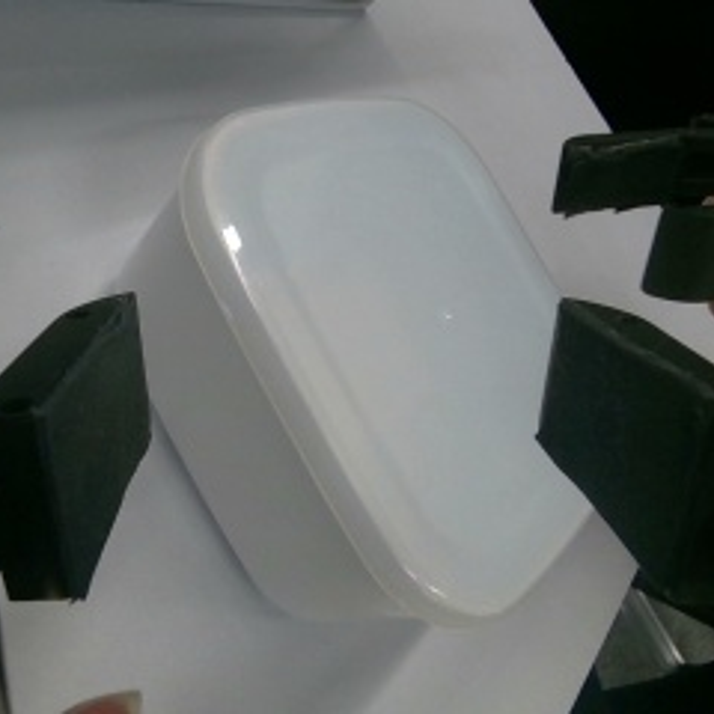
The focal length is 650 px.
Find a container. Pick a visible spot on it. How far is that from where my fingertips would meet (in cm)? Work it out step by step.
Where the fingertips would meet: at (332, 329), depth ~ 10.8 cm
Container: at (373, 298), depth ~ 14.9 cm
Forward = object depth - fingertip depth = 14.9 - 10.8 = 4.1 cm
Right of the fingertips ~ 1.1 cm
Down from the fingertips ~ -0.9 cm
Distance = sqrt(forward**2 + right**2 + down**2) = sqrt(4.1**2 + 1.1**2 + (-0.9)**2) = 4.3 cm
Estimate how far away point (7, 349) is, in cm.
16.0
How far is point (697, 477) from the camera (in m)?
0.08
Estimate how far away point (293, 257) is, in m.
0.14
